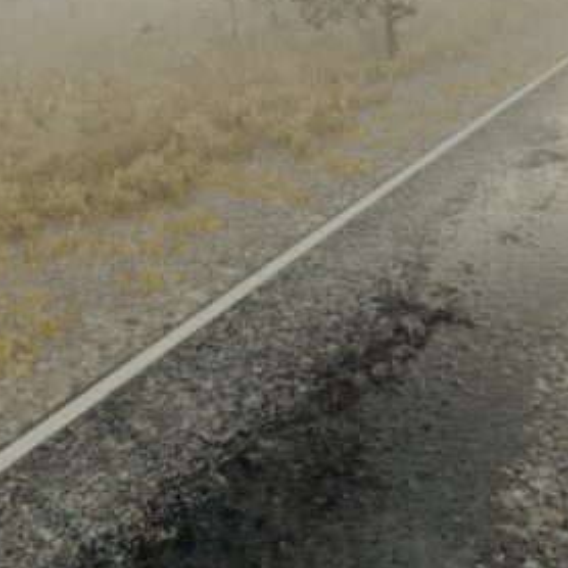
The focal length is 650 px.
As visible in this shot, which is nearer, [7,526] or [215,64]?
[7,526]

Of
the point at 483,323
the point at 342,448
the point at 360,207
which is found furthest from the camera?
the point at 360,207

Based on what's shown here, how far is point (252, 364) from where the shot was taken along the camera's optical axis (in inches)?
184

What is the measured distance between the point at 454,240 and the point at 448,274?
71 centimetres

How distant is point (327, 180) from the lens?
8.39m

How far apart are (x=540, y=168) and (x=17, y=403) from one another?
6.22 m

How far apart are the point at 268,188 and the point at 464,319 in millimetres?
3519

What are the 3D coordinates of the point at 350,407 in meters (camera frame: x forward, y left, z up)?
(4.23, -0.38, -0.76)

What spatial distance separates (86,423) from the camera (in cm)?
417

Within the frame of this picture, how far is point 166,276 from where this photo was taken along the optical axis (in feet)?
20.0

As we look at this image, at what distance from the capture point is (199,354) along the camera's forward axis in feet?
15.8

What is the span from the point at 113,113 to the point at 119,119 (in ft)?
0.57

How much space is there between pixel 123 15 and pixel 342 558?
24549 millimetres

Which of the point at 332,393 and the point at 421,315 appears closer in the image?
the point at 332,393

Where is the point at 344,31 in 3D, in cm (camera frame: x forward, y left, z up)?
(1766, -154, 684)

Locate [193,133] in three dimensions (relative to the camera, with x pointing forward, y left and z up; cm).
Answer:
(917, 134, 217)

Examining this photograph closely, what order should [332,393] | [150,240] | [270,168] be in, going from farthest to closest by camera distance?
[270,168], [150,240], [332,393]

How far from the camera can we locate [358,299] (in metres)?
5.42

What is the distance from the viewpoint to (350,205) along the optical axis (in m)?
7.37

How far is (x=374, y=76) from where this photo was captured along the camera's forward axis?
13275 millimetres

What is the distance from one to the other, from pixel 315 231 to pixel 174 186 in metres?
2.00

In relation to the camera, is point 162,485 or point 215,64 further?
point 215,64

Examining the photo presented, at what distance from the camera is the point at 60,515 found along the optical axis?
3493mm
